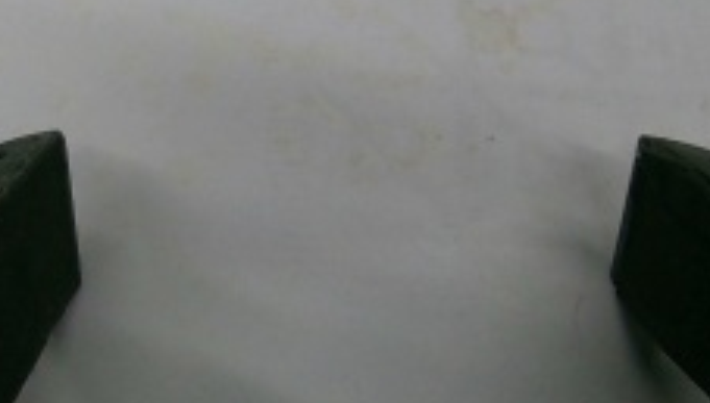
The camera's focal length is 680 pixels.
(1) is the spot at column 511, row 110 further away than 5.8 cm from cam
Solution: yes
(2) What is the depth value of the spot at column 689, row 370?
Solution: ~8.5 cm
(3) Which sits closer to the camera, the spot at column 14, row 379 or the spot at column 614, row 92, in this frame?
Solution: the spot at column 14, row 379
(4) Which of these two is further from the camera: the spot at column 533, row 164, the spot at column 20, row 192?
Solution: the spot at column 533, row 164
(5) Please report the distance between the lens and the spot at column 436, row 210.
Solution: ~10.8 cm
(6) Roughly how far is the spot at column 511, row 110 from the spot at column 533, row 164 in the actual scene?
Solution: ~1.0 cm
